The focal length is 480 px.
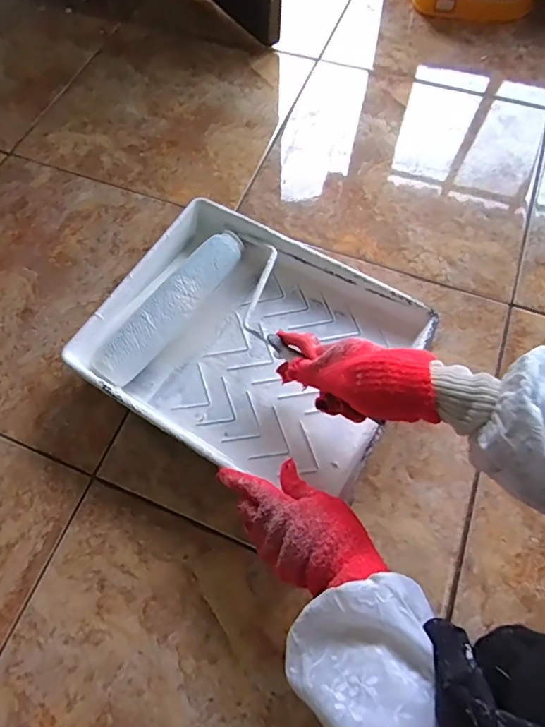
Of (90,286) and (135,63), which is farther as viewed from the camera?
(135,63)

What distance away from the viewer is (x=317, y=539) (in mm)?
424

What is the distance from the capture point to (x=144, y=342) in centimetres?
56.2

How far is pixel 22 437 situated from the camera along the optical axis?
57.0 centimetres

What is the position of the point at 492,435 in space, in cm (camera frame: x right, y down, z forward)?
(16.3, 5.3, 37.1)

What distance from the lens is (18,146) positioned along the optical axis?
2.486 feet

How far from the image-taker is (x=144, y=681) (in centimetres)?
48.0

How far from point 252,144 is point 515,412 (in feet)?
1.99

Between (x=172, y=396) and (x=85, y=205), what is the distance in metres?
0.36

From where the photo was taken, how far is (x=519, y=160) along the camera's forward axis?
29.50 inches

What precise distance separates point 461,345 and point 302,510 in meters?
0.32

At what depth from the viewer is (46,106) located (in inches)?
31.18

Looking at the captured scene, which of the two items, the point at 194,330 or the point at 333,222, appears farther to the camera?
the point at 333,222

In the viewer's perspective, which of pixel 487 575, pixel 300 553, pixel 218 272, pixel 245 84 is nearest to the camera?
pixel 300 553

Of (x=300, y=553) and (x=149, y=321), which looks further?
(x=149, y=321)

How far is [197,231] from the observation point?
644mm

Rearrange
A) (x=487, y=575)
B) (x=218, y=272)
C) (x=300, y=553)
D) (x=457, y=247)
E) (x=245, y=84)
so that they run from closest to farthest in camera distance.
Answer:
(x=300, y=553) < (x=487, y=575) < (x=218, y=272) < (x=457, y=247) < (x=245, y=84)

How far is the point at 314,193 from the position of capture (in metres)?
0.72

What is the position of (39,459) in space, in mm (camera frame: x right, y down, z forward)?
(-279, 113, 559)

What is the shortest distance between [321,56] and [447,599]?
0.88 metres

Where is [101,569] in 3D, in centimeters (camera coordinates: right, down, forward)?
(-18.4, 22.0, 51.6)

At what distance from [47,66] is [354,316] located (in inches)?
29.90

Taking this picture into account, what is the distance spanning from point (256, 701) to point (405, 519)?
0.23 meters
